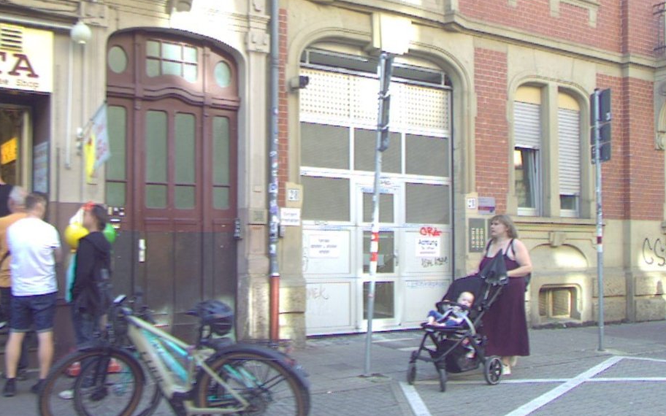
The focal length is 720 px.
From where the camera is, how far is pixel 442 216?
11222mm

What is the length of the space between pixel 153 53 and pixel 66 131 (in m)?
1.50

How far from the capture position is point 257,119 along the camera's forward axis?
882 centimetres

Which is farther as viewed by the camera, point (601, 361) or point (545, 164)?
point (545, 164)

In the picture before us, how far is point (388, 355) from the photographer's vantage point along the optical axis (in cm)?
820

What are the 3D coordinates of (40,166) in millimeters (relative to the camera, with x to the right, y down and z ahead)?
(-3154, -442, 7416)

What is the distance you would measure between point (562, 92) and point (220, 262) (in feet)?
23.6

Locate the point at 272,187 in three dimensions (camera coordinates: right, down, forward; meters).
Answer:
(-0.77, -0.24, 8.89)

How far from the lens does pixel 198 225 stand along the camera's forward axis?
8473 millimetres

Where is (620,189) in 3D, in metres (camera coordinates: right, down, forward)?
(4.98, -0.30, 13.49)

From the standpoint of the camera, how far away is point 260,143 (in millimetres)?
8911

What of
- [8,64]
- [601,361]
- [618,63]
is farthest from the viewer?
[618,63]

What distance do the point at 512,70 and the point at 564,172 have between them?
2198 mm

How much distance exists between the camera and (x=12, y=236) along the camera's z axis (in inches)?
234

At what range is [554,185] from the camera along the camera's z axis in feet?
41.7

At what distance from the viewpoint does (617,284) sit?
13186 mm

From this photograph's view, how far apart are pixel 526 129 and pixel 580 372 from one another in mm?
5359

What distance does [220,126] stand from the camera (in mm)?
9275

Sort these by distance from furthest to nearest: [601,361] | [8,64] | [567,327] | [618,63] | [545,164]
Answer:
[618,63] → [545,164] → [567,327] → [601,361] → [8,64]

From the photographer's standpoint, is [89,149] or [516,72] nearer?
[89,149]

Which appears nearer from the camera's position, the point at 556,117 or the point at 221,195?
the point at 221,195

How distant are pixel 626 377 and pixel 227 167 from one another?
4888mm

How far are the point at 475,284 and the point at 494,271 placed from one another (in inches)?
9.9
